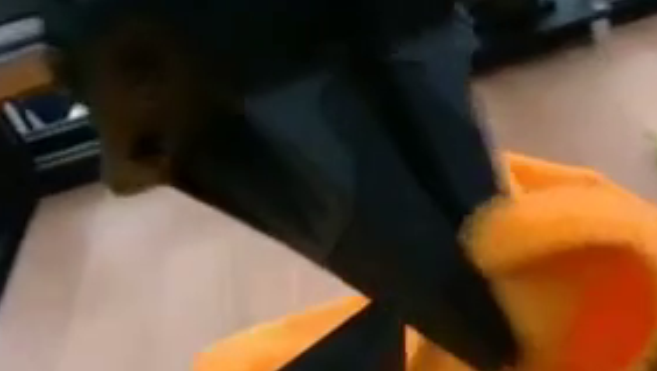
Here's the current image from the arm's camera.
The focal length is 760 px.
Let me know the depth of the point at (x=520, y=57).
About 52.2 cm.
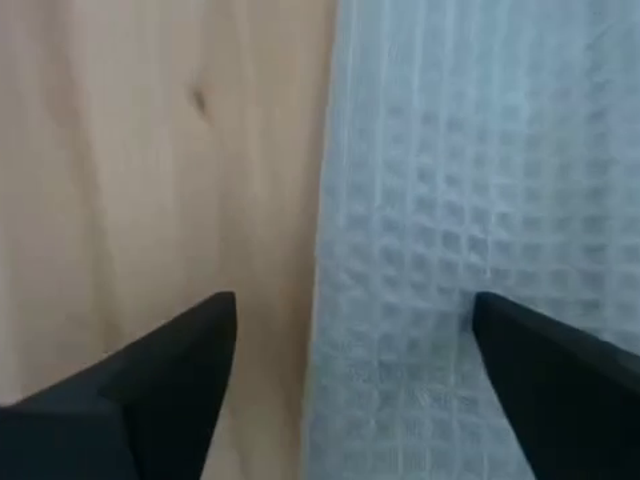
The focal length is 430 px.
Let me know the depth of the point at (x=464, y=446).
About 11.8 cm.
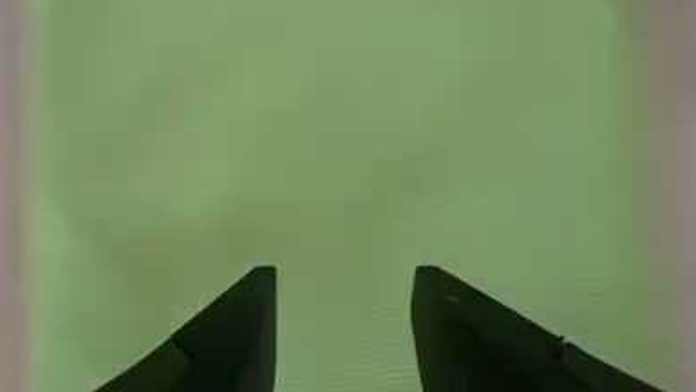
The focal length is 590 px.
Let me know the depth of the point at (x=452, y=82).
About 15.4 cm.
